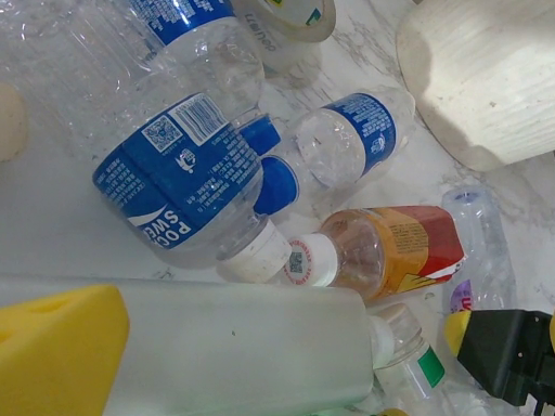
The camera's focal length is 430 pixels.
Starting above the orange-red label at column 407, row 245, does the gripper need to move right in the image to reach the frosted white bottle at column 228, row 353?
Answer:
no
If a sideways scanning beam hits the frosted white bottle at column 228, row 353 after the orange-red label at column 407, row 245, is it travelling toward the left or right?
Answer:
left
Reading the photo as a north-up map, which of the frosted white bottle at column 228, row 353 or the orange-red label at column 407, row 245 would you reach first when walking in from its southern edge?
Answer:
the frosted white bottle
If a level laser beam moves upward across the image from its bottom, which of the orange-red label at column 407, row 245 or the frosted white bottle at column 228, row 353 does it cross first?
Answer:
the frosted white bottle
